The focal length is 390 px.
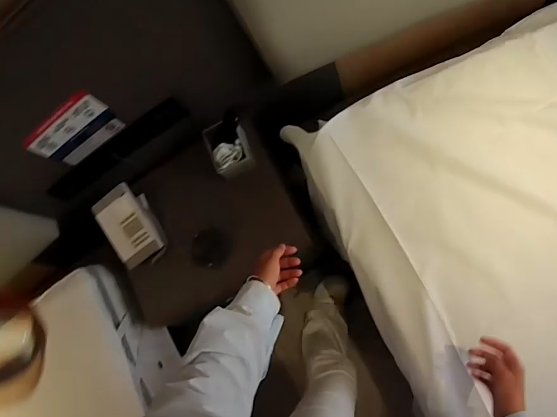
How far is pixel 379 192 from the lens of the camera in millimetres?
742

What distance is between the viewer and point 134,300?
1.02m

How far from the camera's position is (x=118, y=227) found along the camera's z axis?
3.089ft

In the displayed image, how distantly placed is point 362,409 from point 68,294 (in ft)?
3.44

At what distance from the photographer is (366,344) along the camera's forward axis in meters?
1.28

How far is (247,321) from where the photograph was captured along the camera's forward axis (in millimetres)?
504

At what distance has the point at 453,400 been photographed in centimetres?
64.9

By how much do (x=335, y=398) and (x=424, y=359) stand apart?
0.20m

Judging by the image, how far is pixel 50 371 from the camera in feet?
2.57

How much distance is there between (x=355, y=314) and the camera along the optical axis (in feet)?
4.26

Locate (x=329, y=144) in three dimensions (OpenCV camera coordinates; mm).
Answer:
(103, -131, 775)

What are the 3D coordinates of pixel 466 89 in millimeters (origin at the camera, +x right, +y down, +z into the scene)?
(407, -267, 747)

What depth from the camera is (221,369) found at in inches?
16.53

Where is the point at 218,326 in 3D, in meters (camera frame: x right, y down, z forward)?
(-0.078, 0.149, 0.473)
